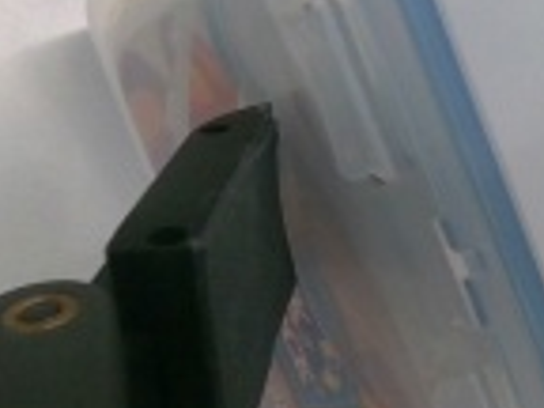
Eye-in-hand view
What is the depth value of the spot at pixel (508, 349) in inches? 3.4 in
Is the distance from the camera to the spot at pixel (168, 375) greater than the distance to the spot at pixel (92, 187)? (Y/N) N
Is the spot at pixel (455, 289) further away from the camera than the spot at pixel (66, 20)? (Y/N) N
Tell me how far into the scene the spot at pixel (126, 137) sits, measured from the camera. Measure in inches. 5.8 in
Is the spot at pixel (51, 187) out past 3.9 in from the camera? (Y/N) Y
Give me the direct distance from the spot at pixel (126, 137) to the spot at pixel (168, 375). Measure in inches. 3.1 in
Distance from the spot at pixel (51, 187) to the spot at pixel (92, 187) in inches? 0.3 in
